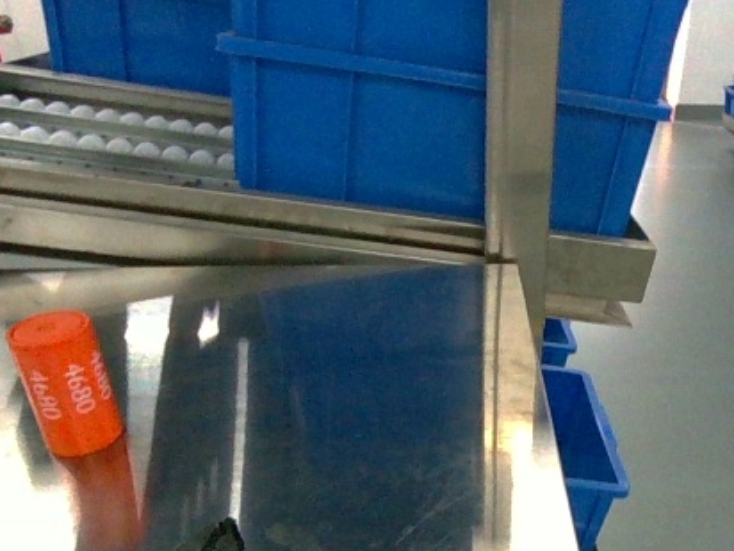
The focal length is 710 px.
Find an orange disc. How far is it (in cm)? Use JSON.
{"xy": [57, 353], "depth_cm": 42.8}
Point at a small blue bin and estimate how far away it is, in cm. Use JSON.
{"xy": [595, 478], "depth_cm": 116.4}
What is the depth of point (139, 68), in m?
1.167
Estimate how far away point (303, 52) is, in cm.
72.3
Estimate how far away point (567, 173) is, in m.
0.790
